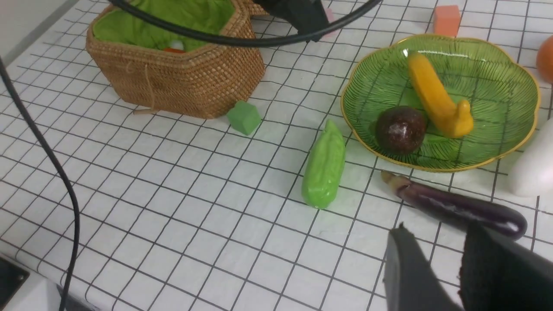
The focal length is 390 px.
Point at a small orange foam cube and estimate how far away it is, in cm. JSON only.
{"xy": [447, 19], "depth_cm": 61.5}
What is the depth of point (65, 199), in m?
0.61
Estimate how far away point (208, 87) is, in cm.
58.2
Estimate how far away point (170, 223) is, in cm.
54.1
